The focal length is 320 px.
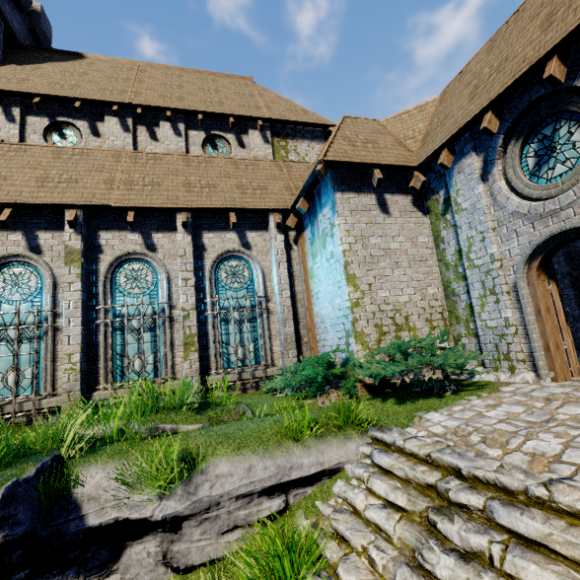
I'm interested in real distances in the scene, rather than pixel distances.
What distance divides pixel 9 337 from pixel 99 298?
234 centimetres

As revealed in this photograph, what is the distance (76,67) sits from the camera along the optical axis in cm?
1529

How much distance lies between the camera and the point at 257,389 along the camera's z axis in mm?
10069

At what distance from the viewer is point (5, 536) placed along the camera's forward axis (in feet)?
12.1

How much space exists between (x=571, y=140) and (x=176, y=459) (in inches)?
347

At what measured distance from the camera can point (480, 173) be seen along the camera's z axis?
738cm

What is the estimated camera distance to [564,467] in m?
3.46

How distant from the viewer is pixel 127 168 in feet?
36.4

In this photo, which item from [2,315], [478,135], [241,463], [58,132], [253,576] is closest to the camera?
[253,576]

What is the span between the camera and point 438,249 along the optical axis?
356 inches

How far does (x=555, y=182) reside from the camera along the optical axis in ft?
19.7

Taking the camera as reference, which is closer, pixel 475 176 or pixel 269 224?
pixel 475 176

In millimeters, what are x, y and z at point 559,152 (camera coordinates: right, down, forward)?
(5266, -2687, 5995)

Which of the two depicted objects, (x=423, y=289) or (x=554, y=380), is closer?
(x=554, y=380)

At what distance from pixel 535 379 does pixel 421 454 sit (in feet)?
11.9

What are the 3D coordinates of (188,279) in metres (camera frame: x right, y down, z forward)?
(-3.07, -0.33, 9.73)

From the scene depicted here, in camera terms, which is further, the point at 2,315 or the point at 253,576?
the point at 2,315

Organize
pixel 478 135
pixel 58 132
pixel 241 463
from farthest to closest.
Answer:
pixel 58 132
pixel 478 135
pixel 241 463

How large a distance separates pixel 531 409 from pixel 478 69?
8.60 m

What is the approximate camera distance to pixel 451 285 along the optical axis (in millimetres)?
8664

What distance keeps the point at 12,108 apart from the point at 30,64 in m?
3.95

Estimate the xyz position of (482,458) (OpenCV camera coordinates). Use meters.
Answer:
(2.49, 2.16, 4.02)

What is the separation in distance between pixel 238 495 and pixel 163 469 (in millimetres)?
1183
